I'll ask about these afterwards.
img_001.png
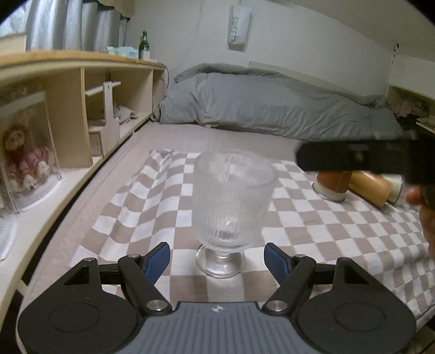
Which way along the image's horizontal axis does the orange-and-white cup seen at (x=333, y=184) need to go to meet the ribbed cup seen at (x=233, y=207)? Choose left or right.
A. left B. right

A. left

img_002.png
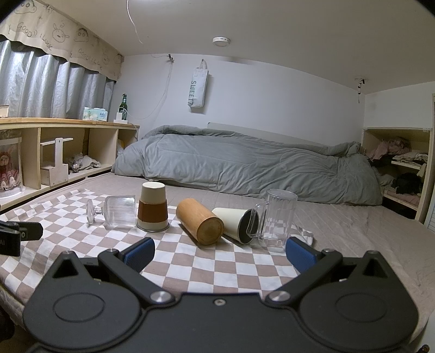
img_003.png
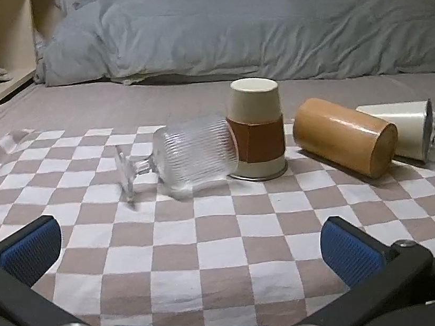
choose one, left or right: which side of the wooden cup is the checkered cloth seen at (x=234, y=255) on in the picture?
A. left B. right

A. left

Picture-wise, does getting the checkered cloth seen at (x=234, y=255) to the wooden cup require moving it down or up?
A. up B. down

A. up

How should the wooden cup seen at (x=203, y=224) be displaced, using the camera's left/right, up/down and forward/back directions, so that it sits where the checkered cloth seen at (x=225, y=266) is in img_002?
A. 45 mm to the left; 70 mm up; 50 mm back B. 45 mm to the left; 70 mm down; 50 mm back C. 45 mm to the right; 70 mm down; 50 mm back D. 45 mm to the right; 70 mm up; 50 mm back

C. 45 mm to the right; 70 mm down; 50 mm back

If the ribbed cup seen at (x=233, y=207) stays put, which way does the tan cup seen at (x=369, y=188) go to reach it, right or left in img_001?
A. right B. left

B. left

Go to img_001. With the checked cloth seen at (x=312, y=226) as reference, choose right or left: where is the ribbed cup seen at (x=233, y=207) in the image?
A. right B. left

B. left

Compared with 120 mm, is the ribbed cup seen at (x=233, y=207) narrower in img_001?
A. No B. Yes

B. Yes

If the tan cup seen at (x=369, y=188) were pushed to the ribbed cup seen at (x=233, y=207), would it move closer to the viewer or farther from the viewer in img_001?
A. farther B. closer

B. closer

